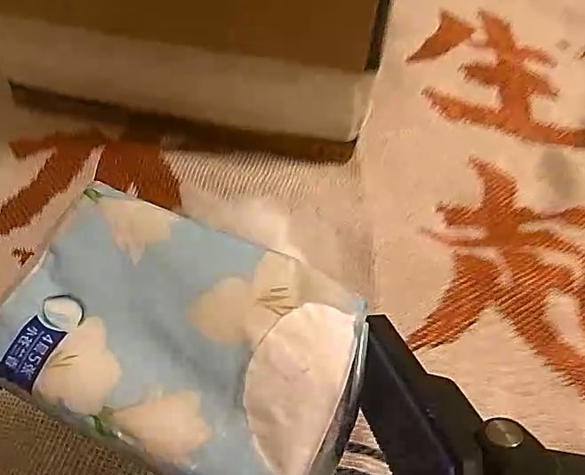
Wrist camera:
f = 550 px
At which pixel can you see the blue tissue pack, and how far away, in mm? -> x=171, y=363, 99 mm
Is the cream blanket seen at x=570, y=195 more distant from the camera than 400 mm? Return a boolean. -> False
